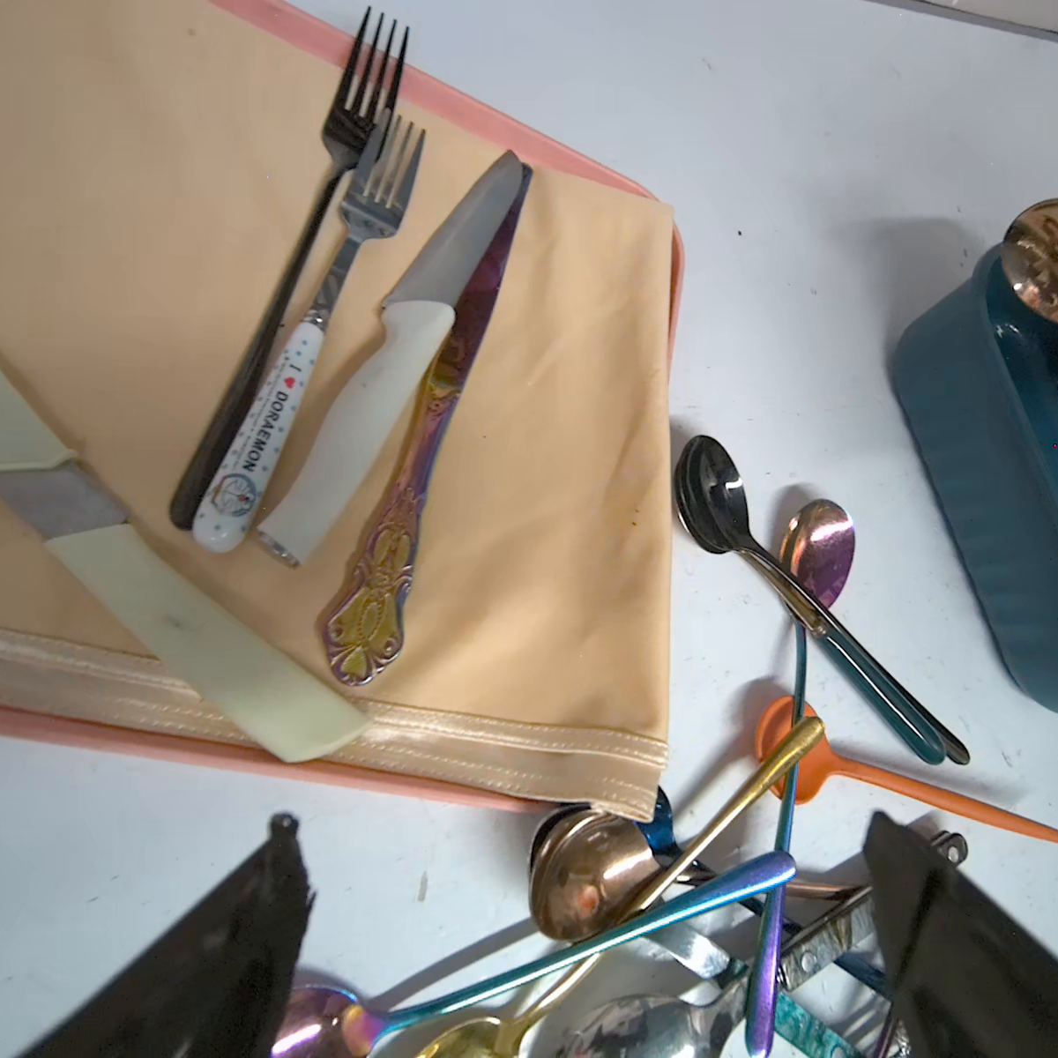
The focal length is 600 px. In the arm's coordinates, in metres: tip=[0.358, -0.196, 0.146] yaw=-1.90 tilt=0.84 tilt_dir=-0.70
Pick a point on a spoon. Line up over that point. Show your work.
Spoon: pixel (711, 504)
Going straight down, the gripper lands at: (454, 779)
Offset right in the picture ≈ 0.106 m
Offset up in the picture ≈ 0.104 m
Picture right, in the arm's axes = (cos(yaw), sin(yaw)) = (cos(-1.90), sin(-1.90)) = (-0.323, -0.946)
Picture up, in the arm's axes = (-sin(yaw), cos(yaw)) = (0.946, -0.323)
Move = offset right × picture right + offset up × picture up = 0.106 × (-0.323, -0.946) + 0.104 × (0.946, -0.323) = (0.064, -0.134) m
New position = tip + move = (0.358, -0.196) + (0.064, -0.134) = (0.422, -0.330) m
Distance to move = √(0.064² + (-0.134)²) = 0.148 m
Lined up before the move (within 0.02 m)? 0.148 ≥ 0.02, so no
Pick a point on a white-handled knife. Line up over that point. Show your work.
White-handled knife: pixel (371, 402)
Going straight down, the gripper lands at: (454, 779)
Offset right in the picture ≈ -0.040 m
Offset up in the picture ≈ 0.121 m
Picture right, in the arm's axes = (cos(yaw), sin(yaw)) = (cos(-1.90), sin(-1.90)) = (-0.323, -0.946)
Picture up, in the arm's axes = (-sin(yaw), cos(yaw)) = (0.946, -0.323)
Move = offset right × picture right + offset up × picture up = -0.040 × (-0.323, -0.946) + 0.121 × (0.946, -0.323) = (0.127, -0.001) m
New position = tip + move = (0.358, -0.196) + (0.127, -0.001) = (0.485, -0.197) m
Distance to move = √(0.127² + (-0.001)²) = 0.127 m
Lined up before the move (within 0.02 m)? 0.127 ≥ 0.02, so no
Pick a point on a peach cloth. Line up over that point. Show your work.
Peach cloth: pixel (83, 160)
Going straight down, the gripper lands at: (454, 779)
Offset right in the picture ≈ -0.144 m
Offset up in the picture ≈ 0.196 m
Picture right, in the arm's axes = (cos(yaw), sin(yaw)) = (cos(-1.90), sin(-1.90)) = (-0.323, -0.946)
Picture up, in the arm's axes = (-sin(yaw), cos(yaw)) = (0.946, -0.323)
Move = offset right × picture right + offset up × picture up = -0.144 × (-0.323, -0.946) + 0.196 × (0.946, -0.323) = (0.232, 0.073) m
New position = tip + move = (0.358, -0.196) + (0.232, 0.073) = (0.590, -0.123) m
Distance to move = √(0.232² + 0.073²) = 0.243 m
Lined up before the move (within 0.02 m)? 0.243 ≥ 0.02, so no
